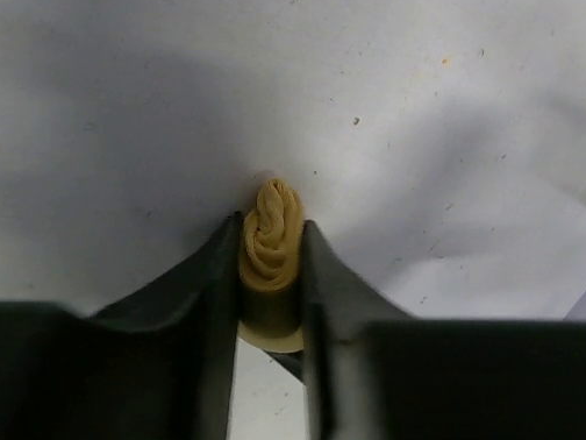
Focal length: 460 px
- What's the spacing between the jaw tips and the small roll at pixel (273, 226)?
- 0.011 metres
